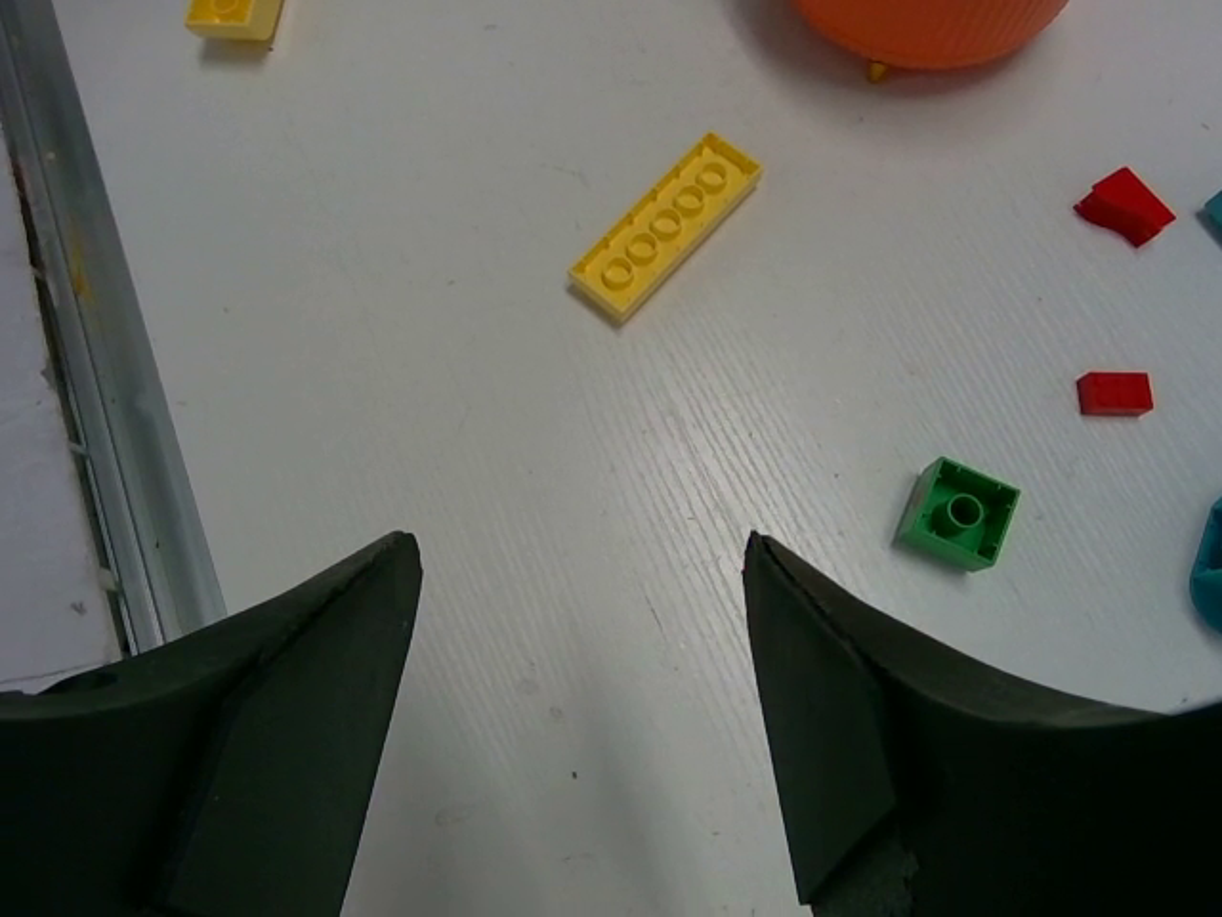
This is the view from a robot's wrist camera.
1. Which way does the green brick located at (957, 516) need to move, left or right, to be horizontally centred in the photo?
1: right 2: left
2
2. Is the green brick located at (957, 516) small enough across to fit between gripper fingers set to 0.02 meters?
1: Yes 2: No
2
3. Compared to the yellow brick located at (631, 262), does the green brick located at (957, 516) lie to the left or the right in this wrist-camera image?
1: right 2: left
1
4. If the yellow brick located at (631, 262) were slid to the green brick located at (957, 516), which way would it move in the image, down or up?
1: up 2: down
2
